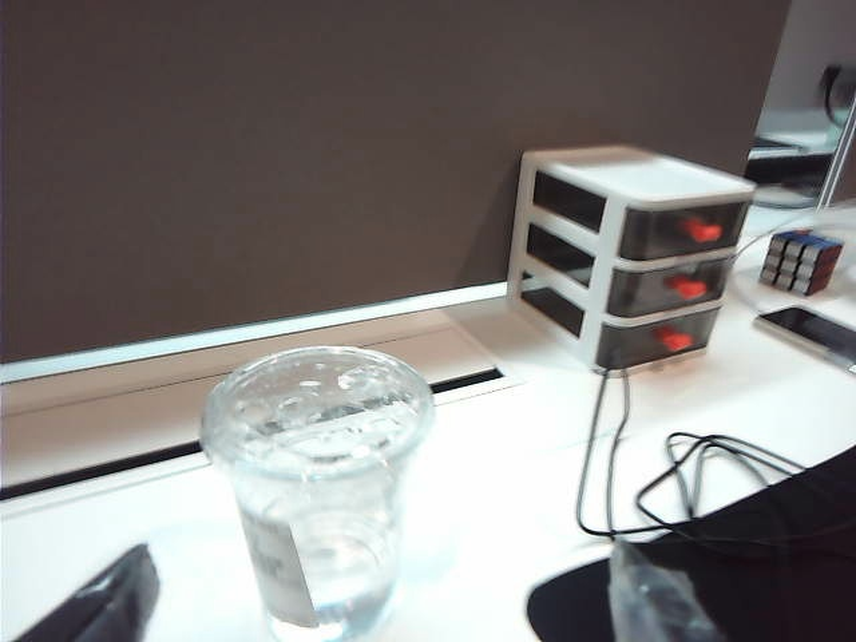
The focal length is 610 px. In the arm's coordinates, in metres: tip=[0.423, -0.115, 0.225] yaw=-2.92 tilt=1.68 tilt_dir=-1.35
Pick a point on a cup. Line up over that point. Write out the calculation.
Cup: pixel (318, 483)
Where the gripper would land: below the picture
Error right in the picture ~ -0.036 m
Error up in the picture ~ 0.111 m
Picture right, in the arm's axes = (cos(yaw), sin(yaw)) = (cos(-2.92), sin(-2.92)) = (-0.976, -0.220)
Picture up, in the arm's axes = (-sin(yaw), cos(yaw)) = (0.220, -0.976)
Move = error right * picture right + error up * picture up = -0.036 * (-0.976, -0.220) + 0.111 * (0.220, -0.976) = (0.060, -0.100) m
Goal = tip + move = (0.423, -0.115) + (0.060, -0.100) = (0.483, -0.215) m
Length of the move = sqrt(0.060**2 + (-0.100)**2) = 0.117 m
Lined up before the move (within 0.02 m)? 0.117 >= 0.02, so no
